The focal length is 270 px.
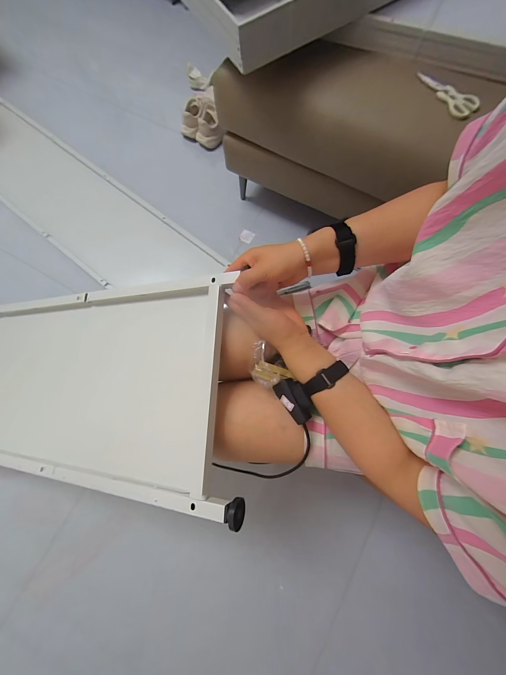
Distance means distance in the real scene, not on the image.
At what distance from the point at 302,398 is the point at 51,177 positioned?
126.6 centimetres

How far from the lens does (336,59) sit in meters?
0.652

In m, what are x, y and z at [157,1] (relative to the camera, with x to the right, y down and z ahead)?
(-0.485, -1.697, 1.362)

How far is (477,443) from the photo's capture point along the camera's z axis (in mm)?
235

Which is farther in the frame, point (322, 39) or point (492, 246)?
point (322, 39)

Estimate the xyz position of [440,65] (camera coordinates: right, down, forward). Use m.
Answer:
(0.429, -0.624, 0.617)

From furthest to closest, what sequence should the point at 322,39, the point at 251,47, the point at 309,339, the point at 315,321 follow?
the point at 322,39, the point at 251,47, the point at 315,321, the point at 309,339

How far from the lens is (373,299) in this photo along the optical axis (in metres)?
0.383

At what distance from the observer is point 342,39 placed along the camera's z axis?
641 mm

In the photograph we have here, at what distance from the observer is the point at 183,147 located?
1.115 m

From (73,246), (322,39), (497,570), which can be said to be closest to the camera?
(497,570)

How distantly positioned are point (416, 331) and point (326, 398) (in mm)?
142

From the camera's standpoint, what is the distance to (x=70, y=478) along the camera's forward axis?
45.6 centimetres

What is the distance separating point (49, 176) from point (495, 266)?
138.7 centimetres

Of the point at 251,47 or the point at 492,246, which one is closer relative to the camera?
the point at 492,246

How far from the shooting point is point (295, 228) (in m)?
1.034

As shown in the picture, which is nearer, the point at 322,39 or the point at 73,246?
the point at 322,39

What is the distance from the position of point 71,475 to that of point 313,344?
1.517 feet

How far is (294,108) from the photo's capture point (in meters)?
0.669

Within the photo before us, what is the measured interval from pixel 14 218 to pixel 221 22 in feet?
3.256

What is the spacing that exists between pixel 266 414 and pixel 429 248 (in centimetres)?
31.0

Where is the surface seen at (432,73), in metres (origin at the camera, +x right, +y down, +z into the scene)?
(0.418, -0.614, 0.626)

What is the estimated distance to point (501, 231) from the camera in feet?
0.720
